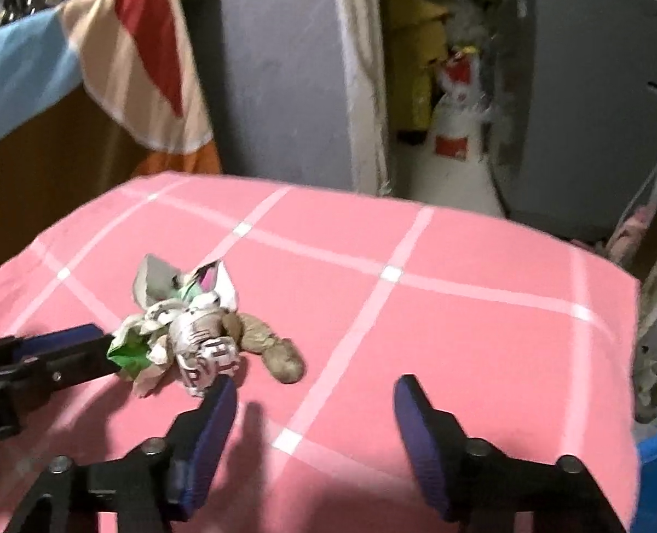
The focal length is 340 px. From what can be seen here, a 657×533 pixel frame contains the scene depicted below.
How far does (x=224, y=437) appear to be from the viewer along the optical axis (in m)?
0.094

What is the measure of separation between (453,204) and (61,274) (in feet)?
3.677

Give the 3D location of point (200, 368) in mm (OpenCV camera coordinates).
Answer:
(-53, 42, 127)

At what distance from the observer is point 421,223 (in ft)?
0.694

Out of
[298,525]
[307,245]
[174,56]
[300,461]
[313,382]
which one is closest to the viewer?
[298,525]

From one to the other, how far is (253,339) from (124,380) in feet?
0.236

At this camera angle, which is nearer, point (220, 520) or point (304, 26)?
point (220, 520)

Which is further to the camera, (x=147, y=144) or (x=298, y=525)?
(x=147, y=144)

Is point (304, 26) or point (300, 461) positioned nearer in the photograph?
point (300, 461)

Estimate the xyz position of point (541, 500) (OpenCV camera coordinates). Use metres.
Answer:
(0.052, 0.053, 0.053)

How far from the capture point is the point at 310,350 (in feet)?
0.493

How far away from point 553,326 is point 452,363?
5.3 cm

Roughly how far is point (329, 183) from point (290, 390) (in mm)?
557

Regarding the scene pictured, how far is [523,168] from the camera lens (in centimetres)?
79.5

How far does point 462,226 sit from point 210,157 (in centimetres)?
40.7

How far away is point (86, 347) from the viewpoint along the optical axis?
11.6 centimetres

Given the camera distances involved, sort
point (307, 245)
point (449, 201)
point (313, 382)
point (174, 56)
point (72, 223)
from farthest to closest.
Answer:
point (449, 201), point (174, 56), point (72, 223), point (307, 245), point (313, 382)

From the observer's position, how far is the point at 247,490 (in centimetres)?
10.1

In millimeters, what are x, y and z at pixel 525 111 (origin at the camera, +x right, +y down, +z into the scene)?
(525, -423, 716)

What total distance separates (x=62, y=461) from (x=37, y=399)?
5.7 centimetres

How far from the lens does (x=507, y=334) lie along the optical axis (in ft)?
0.435

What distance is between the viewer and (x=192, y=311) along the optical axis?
0.140 m

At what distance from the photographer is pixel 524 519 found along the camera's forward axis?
7.6cm
